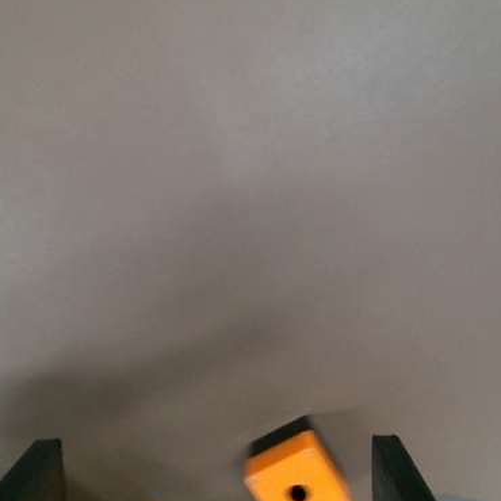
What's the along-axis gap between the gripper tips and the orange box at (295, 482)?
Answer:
Approximately 12.3 inches
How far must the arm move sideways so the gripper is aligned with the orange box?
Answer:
Right by 2.2 inches
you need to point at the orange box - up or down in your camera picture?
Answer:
Down
